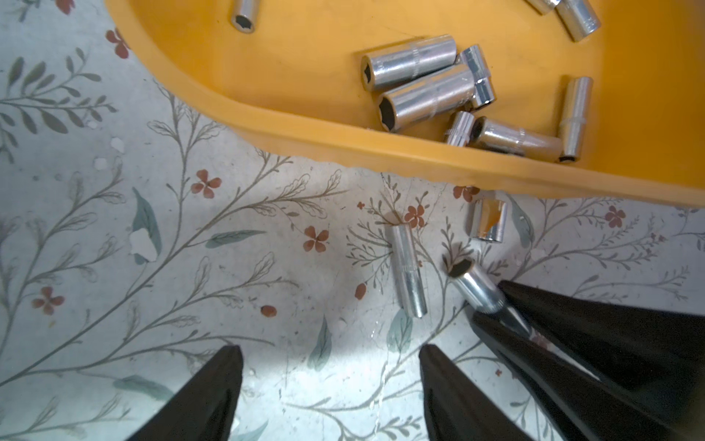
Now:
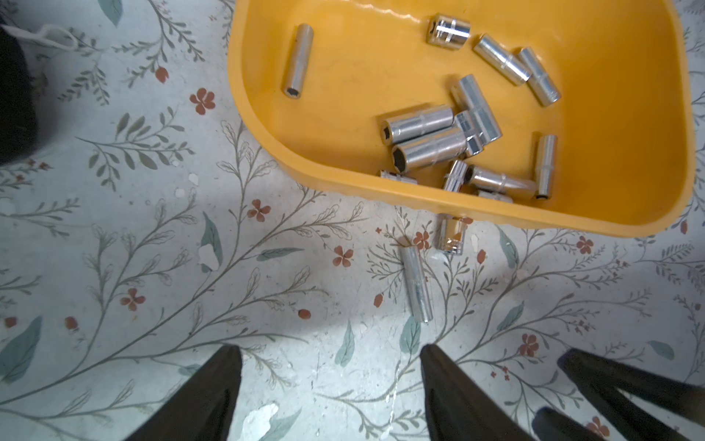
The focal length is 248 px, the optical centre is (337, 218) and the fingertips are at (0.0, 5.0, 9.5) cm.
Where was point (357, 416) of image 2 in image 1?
[335, 426]
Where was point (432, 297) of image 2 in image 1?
[426, 285]
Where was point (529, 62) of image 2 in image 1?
out of view
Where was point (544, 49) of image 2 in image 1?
out of view
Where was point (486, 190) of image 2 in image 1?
[499, 150]
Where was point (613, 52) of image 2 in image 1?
out of view
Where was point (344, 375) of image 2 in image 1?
[320, 381]
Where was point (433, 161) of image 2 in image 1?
[431, 112]
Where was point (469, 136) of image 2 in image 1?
[478, 79]
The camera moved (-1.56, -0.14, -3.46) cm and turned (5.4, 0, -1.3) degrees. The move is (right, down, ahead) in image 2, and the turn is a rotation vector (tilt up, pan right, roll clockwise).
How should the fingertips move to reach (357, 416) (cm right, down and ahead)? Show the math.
In image 1: (335, 426)
Lens distortion: small
With the camera's turn undone = (335, 426) rotated by (-5.4, 0, 1.3) degrees = (329, 469)
Shift in y = 469 − 416 = 53 px
Pixels from centre = 469 − 218 = 251 px
Depth = (focal length × move down − pixels from centre × move ahead) ÷ shift = (248 × (-0.14) − 251 × (-3.46)) ÷ 53 = (-34.72 − (-868.46)) ÷ 53 = 833.74 ÷ 53 = 15.7 cm
Right of the camera ≈ 1.3 cm
Down from the camera ≈ 11.8 cm
From the fingertips = (right, down, depth) − fingertips = (1.3, 11.8, 15.7) − (0.0, 5.0, 9.5) = (1.3, 6.8, 6.2) cm
Would the fingertips close on that exact spot? no
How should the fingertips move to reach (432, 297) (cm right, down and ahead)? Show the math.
In image 1: (426, 285)
Lens distortion: small, but non-square pixels can throw off triangulation
Depth ≈ 16.8 cm
Right of the camera ≈ 6.4 cm
Down from the camera ≈ 5.0 cm
From the fingertips = (right, down, depth) − fingertips = (6.4, 5.0, 16.8) − (0.0, 5.0, 9.5) = (6.4, 0.0, 7.3) cm
Would the fingertips close on that exact spot? no
